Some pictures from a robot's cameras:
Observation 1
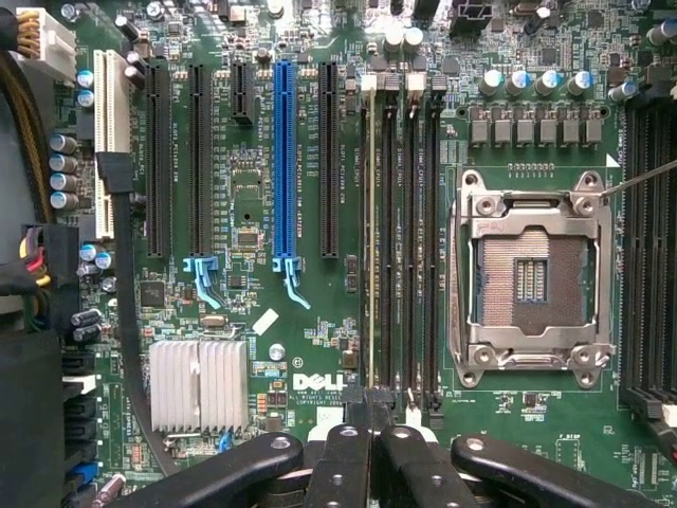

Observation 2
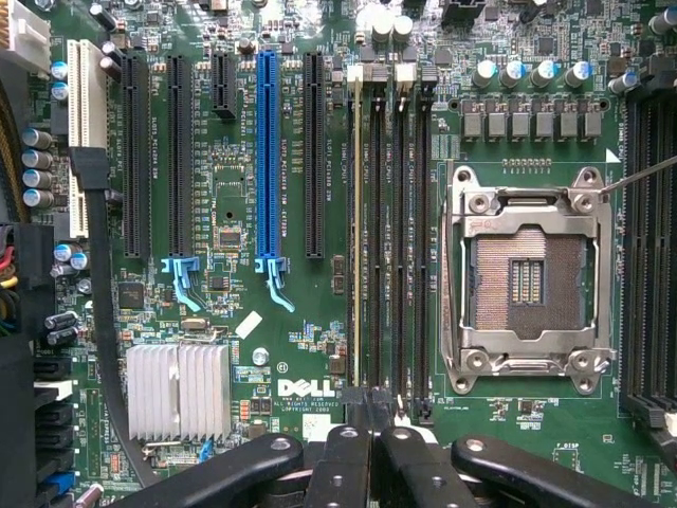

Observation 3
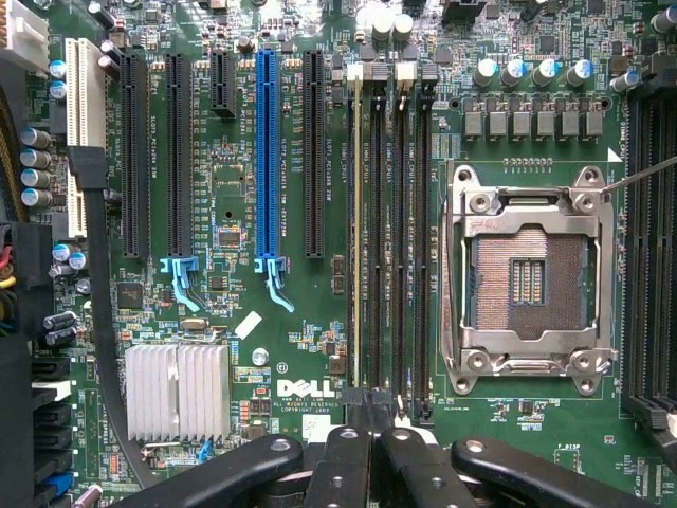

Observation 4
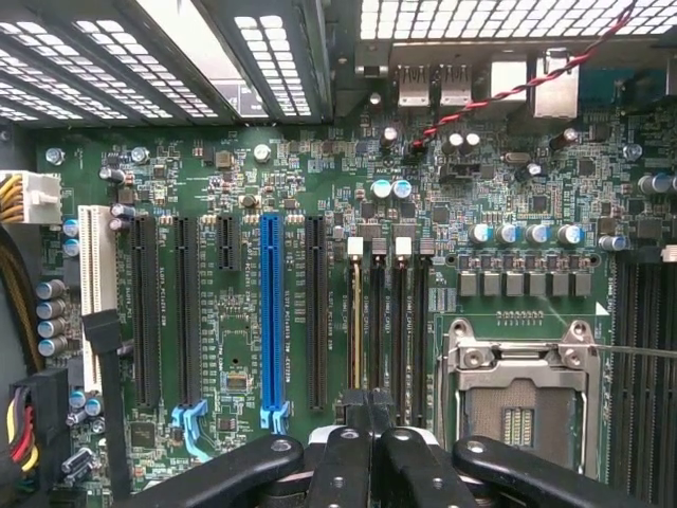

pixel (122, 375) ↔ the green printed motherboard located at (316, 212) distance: 12.5 centimeters
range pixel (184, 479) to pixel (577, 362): 17.6 centimeters
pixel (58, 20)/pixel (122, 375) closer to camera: pixel (58, 20)
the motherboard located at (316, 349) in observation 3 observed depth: 19.1 centimeters
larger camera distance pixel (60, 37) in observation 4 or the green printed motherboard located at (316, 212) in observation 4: the green printed motherboard located at (316, 212) in observation 4
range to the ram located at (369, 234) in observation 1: 19.3 centimeters
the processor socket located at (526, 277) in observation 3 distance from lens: 18.5 centimeters
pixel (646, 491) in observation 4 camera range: 19.6 centimeters
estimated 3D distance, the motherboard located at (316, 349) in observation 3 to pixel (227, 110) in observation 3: 11.4 centimeters
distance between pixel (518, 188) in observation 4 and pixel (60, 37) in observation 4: 18.0 centimeters
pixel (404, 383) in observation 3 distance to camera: 18.7 centimeters
